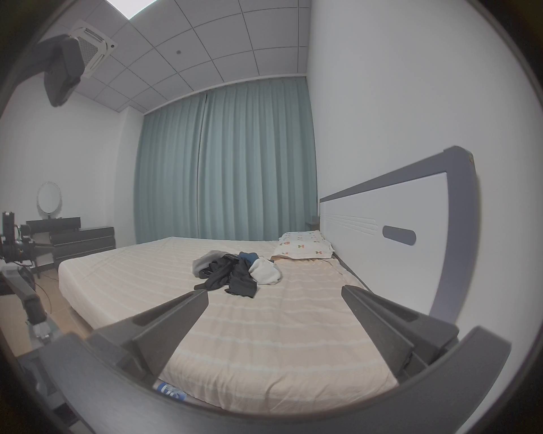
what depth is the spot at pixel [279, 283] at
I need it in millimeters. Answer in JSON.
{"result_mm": 655}
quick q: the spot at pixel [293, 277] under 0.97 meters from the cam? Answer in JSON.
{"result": true}
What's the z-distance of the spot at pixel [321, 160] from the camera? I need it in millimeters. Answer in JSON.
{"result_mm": 1431}
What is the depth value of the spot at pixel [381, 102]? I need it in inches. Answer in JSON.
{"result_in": 13.1}
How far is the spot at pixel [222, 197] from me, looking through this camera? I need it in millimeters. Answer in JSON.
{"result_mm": 2002}
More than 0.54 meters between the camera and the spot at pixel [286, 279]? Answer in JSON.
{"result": true}
